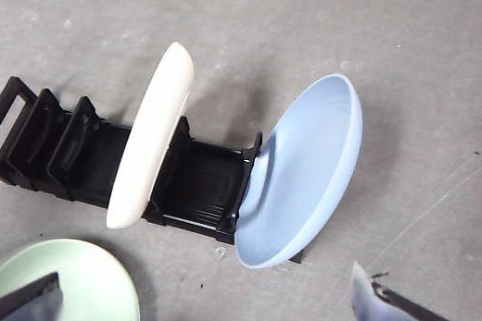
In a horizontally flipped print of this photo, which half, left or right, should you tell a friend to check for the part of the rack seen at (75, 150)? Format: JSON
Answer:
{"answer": "right"}
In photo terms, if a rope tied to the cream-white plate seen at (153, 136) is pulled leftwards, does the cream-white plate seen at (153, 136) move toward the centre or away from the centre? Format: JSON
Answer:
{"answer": "away from the centre"}
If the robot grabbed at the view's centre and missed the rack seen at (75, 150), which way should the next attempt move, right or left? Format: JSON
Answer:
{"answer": "left"}
